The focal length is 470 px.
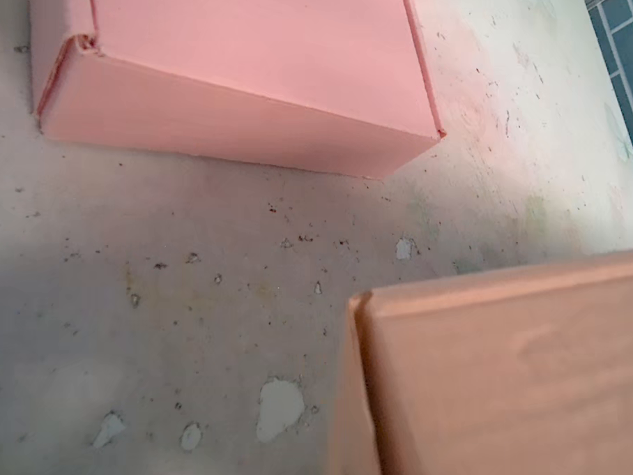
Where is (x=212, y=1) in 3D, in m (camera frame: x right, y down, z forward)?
(-0.031, -0.068, 0.149)

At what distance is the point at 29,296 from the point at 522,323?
0.127 meters

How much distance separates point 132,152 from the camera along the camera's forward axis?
0.545 feet

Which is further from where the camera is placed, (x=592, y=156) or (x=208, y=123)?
(x=592, y=156)

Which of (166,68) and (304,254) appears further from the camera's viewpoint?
(304,254)

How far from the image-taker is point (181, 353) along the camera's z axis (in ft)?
0.513

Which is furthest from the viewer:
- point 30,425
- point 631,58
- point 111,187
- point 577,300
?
point 631,58

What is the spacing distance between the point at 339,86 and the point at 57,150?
9.3 cm

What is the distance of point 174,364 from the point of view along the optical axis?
154 millimetres

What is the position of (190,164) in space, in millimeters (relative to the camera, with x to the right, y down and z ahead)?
(-44, -24, 178)

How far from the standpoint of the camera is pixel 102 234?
153 millimetres

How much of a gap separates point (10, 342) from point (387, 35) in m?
0.172

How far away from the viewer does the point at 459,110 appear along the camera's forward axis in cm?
31.7

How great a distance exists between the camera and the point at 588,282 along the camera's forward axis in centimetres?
7.8

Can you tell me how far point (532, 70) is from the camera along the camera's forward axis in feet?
1.434

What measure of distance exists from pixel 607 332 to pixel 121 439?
0.128 m

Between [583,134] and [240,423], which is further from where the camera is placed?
[583,134]

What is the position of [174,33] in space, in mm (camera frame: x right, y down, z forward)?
(-38, -53, 136)

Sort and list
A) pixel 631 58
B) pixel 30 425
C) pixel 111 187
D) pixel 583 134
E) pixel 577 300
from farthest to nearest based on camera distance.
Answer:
pixel 631 58
pixel 583 134
pixel 111 187
pixel 30 425
pixel 577 300

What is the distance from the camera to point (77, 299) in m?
0.144

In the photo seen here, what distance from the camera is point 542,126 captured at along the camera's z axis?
41.2 cm

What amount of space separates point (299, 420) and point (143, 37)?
0.126m

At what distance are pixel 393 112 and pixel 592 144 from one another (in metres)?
0.418
